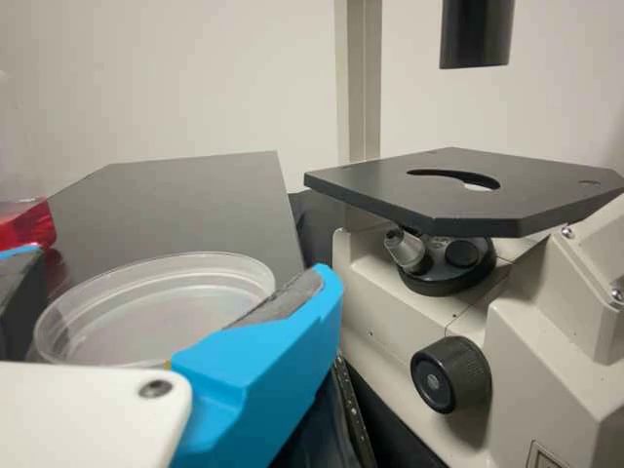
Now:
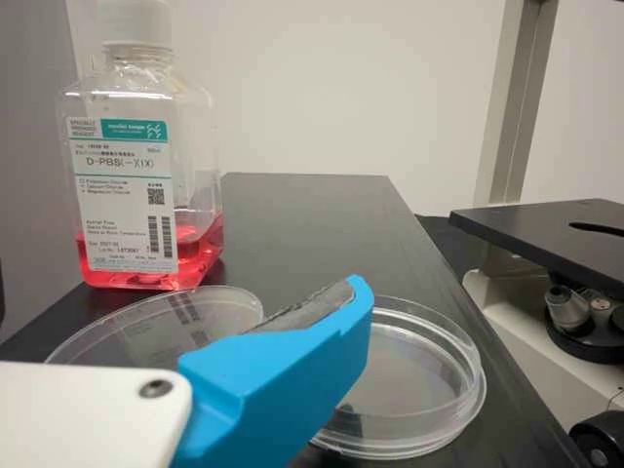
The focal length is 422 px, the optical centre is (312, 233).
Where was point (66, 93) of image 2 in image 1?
out of view
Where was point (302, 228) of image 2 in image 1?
[161, 208]
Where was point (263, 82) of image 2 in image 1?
[148, 67]
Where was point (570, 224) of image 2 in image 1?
[408, 172]
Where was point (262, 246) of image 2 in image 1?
[108, 230]
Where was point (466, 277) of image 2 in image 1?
[334, 237]
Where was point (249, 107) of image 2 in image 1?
[137, 95]
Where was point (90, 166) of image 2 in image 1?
out of view
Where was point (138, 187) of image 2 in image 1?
out of view
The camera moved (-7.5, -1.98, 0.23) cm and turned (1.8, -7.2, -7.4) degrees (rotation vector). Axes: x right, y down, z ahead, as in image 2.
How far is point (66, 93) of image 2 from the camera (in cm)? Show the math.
Same point in image 1: out of view, so can't triangulate
Depth ≈ 23.6 cm
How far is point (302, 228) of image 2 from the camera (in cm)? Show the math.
Same point in image 1: (161, 208)
Lens distortion: small
With the camera's turn undone = (161, 208) rotated by (-1.8, 7.2, 7.4) degrees = (222, 207)
Disparity in x = 222 − 302 = -80 px
Pixels from centre = 222 − 312 = -90 px
Depth = (focal length × move right − pixels from centre × move ahead) / disparity = (422 × (-7.5) − (-90) × 0.23) / (-80) = (-3165 − (-20.7)) / (-80) = -3144.3 / (-80) = 39.3 cm
